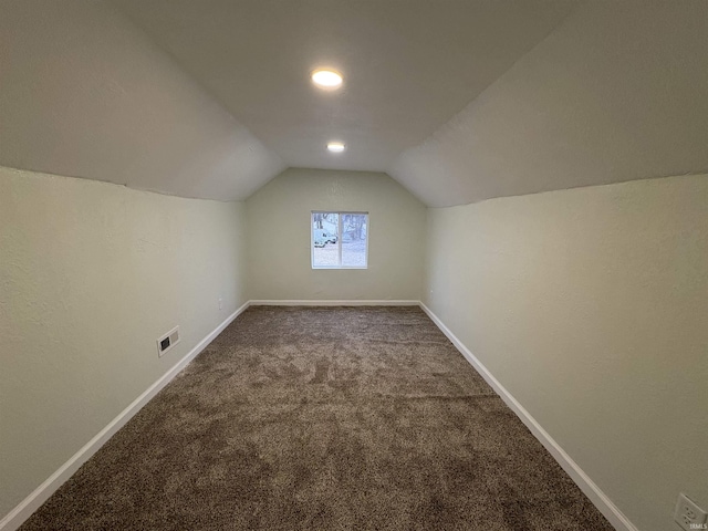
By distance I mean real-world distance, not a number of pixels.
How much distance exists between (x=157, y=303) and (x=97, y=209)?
35.7 inches

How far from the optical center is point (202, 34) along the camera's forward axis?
1.19m

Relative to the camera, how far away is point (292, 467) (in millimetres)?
1727

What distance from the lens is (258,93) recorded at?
1.76 metres

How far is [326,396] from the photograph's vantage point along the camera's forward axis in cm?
243

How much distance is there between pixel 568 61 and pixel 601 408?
1580 mm

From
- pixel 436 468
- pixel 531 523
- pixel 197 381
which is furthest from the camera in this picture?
pixel 197 381

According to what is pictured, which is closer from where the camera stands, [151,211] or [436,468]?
[436,468]

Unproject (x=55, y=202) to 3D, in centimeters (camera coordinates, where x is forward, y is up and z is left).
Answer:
(154, 32, 153)

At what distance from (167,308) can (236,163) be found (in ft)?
4.89

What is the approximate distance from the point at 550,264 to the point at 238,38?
81.0 inches

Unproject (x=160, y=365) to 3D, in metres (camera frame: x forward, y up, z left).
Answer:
(2.49, -0.83, 1.60)

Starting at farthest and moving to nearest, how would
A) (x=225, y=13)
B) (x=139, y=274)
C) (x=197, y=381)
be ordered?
(x=197, y=381), (x=139, y=274), (x=225, y=13)

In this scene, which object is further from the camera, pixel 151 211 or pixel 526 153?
pixel 151 211

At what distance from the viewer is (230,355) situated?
3.14m

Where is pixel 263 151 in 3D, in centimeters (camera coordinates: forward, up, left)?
(314, 119, 94)

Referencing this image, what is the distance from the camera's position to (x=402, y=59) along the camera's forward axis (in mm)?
1333

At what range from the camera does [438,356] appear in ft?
10.4

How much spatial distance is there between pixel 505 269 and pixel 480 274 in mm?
447

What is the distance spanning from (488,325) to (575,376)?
1.04 m

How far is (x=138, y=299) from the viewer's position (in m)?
2.22

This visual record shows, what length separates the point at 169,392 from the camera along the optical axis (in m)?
2.46

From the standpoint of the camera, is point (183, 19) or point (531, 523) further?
point (531, 523)
